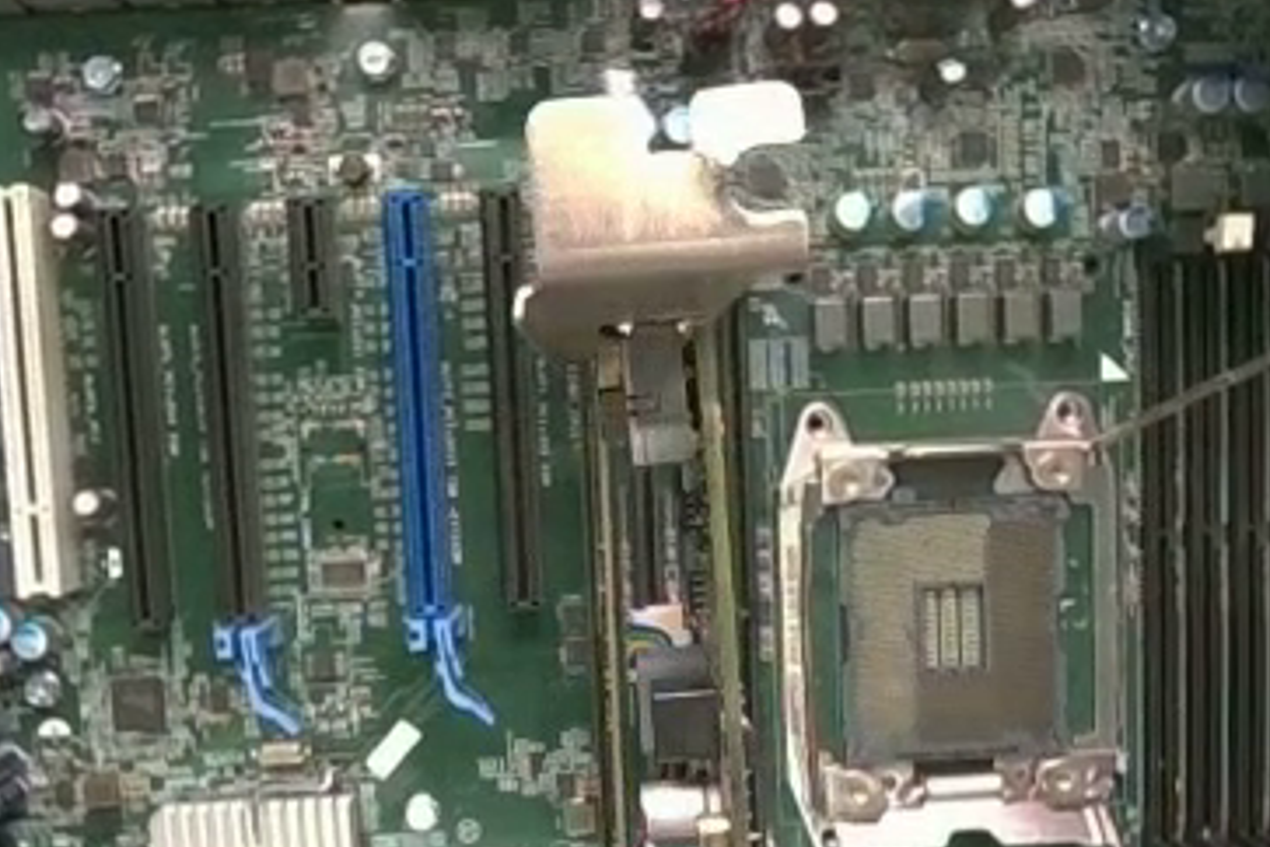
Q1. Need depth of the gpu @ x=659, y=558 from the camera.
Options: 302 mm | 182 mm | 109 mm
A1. 302 mm

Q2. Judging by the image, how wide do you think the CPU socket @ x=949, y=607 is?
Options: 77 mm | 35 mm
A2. 77 mm

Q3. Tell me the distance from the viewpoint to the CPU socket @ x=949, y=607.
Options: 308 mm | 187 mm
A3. 308 mm

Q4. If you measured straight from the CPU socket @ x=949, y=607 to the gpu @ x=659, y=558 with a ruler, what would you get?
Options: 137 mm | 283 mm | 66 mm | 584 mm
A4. 66 mm

